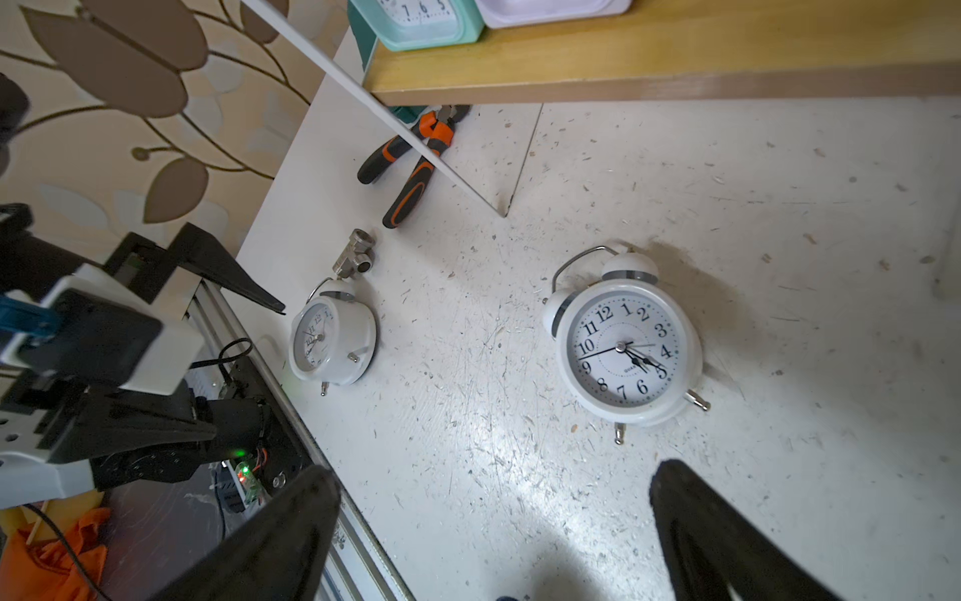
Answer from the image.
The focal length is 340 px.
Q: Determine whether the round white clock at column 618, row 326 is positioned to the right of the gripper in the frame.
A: yes
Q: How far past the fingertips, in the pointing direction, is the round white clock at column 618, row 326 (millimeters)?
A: about 118 millimeters
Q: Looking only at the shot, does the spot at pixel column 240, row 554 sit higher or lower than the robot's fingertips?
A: lower
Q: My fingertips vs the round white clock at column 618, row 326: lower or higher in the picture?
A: lower
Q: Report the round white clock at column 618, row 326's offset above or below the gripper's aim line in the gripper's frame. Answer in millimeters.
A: 23 millimeters down
